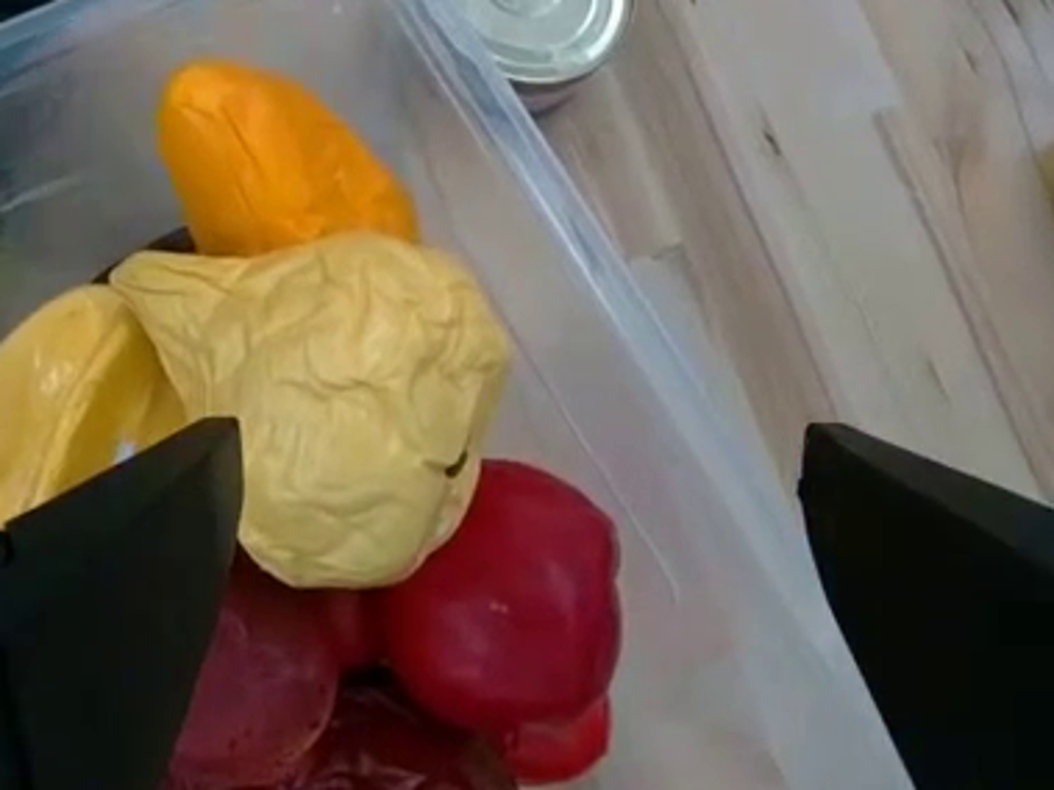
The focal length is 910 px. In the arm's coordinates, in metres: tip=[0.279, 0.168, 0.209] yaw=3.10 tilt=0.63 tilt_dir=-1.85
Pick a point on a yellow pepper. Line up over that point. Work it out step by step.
Yellow pepper: pixel (340, 413)
Going straight down, the gripper lands at: (435, 484)
Error right in the picture ≈ -0.019 m
Error up in the picture ≈ 0.012 m
Picture right, in the arm's axes = (cos(yaw), sin(yaw)) = (cos(3.10), sin(3.10)) = (-0.999, 0.042)
Picture up, in the arm's axes = (-sin(yaw), cos(yaw)) = (-0.042, -0.999)
Move = error right × picture right + error up × picture up = -0.019 × (-0.999, 0.042) + 0.012 × (-0.042, -0.999) = (0.018, -0.013) m
Target = tip + move = (0.279, 0.168) + (0.018, -0.013) = (0.297, 0.155) m
Length of the move = √(0.018² + (-0.013)²) = 0.022 m
Lined up already (within 0.02 m)? 0.022 ≥ 0.02, so no
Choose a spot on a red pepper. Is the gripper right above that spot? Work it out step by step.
Red pepper: pixel (507, 593)
Going straight down, the gripper lands at: (435, 484)
Error right in the picture ≈ 0.021 m
Error up in the picture ≈ -0.022 m
Picture right, in the arm's axes = (cos(yaw), sin(yaw)) = (cos(3.10), sin(3.10)) = (-0.999, 0.042)
Picture up, in the arm's axes = (-sin(yaw), cos(yaw)) = (-0.042, -0.999)
Move = error right × picture right + error up × picture up = 0.021 × (-0.999, 0.042) + (-0.022) × (-0.042, -0.999) = (-0.020, 0.023) m
Target = tip + move = (0.279, 0.168) + (-0.020, 0.023) = (0.259, 0.191) m
Length of the move = √((-0.020)² + 0.023²) = 0.030 m
Lined up (within 0.02 m)? 0.030 ≥ 0.02, so no
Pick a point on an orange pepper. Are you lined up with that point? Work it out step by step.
Orange pepper: pixel (276, 157)
Going straight down, the gripper lands at: (435, 484)
Error right in the picture ≈ -0.033 m
Error up in the picture ≈ 0.070 m
Picture right, in the arm's axes = (cos(yaw), sin(yaw)) = (cos(3.10), sin(3.10)) = (-0.999, 0.042)
Picture up, in the arm's axes = (-sin(yaw), cos(yaw)) = (-0.042, -0.999)
Move = error right × picture right + error up × picture up = -0.033 × (-0.999, 0.042) + 0.070 × (-0.042, -0.999) = (0.030, -0.071) m
Target = tip + move = (0.279, 0.168) + (0.030, -0.071) = (0.309, 0.097) m
Length of the move = √(0.030² + (-0.071)²) = 0.077 m
Lined up (within 0.02 m)? 0.077 ≥ 0.02, so no
